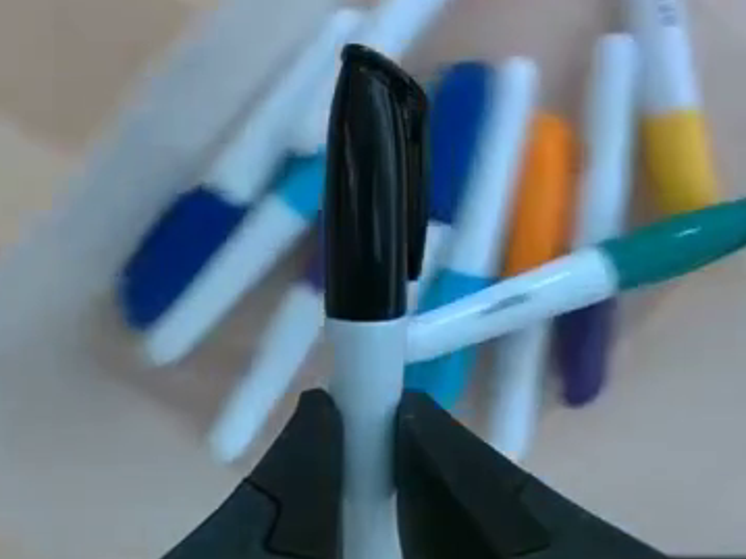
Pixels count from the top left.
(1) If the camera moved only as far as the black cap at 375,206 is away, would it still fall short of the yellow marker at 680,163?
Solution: yes
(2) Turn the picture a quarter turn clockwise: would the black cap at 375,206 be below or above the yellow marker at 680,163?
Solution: above
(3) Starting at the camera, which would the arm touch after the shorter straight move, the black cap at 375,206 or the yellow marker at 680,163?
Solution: the black cap
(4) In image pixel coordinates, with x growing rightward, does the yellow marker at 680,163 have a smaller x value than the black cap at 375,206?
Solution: no
